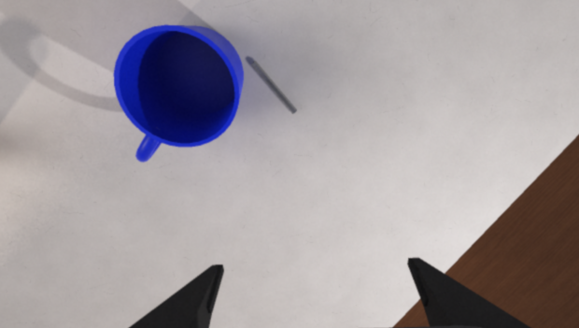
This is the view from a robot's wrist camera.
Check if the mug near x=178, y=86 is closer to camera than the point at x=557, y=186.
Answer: Yes.
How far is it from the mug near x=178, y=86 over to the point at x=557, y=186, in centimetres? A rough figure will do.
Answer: About 182 centimetres.
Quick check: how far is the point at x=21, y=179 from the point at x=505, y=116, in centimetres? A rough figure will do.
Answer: About 50 centimetres.
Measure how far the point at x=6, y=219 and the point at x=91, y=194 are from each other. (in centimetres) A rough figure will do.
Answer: About 9 centimetres.
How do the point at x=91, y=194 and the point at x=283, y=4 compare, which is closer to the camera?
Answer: The point at x=283, y=4.
